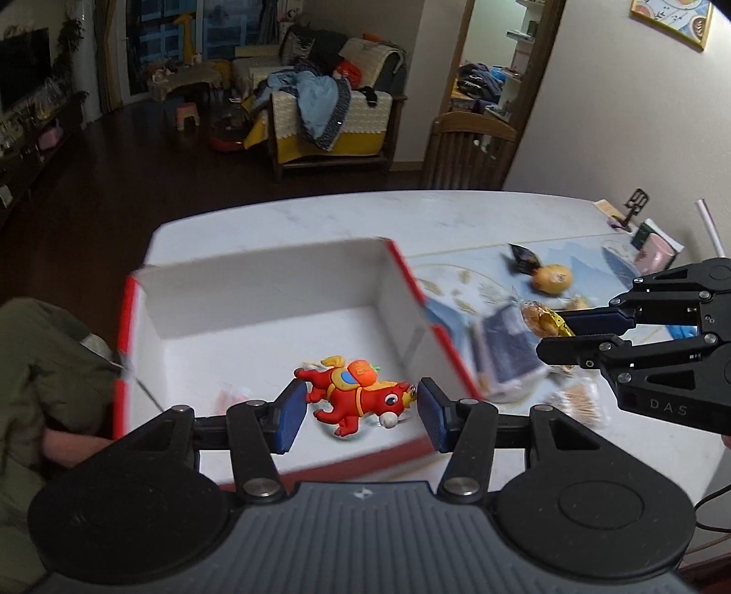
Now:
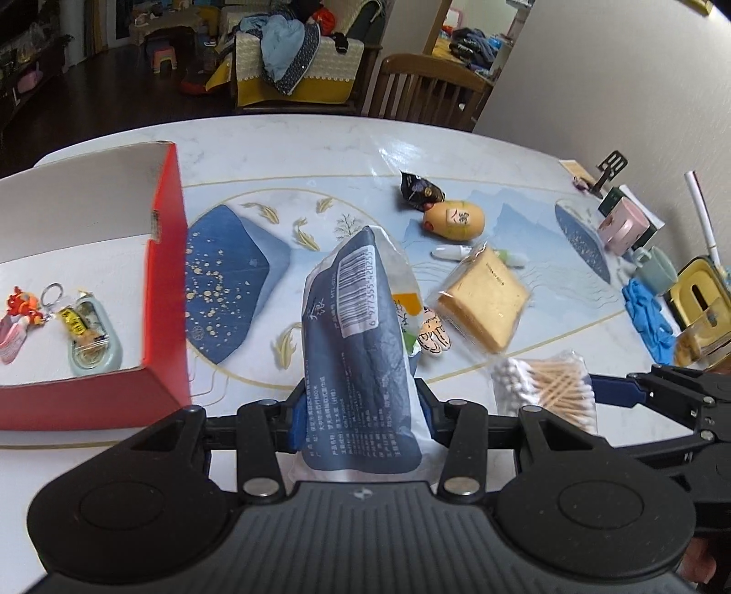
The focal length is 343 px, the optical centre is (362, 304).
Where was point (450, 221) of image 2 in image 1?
[552, 281]
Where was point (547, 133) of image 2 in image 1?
[576, 175]
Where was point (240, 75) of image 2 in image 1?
[279, 133]
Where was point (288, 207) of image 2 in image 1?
[442, 280]
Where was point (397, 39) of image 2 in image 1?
[420, 88]
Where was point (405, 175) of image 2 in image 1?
[512, 246]
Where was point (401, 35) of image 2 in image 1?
[422, 84]
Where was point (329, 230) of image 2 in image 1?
[476, 296]
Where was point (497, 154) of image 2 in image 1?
[552, 210]
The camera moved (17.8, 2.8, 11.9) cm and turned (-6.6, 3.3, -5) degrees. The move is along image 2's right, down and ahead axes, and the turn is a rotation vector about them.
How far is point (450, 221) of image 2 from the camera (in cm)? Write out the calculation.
Same point in image 1: (552, 281)
Lens distortion: too large to triangulate
Estimated depth ≈ 37.2 cm
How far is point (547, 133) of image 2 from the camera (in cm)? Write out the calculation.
Same point in image 1: (576, 175)
Lens distortion: too large to triangulate
Estimated depth ≈ 87.4 cm
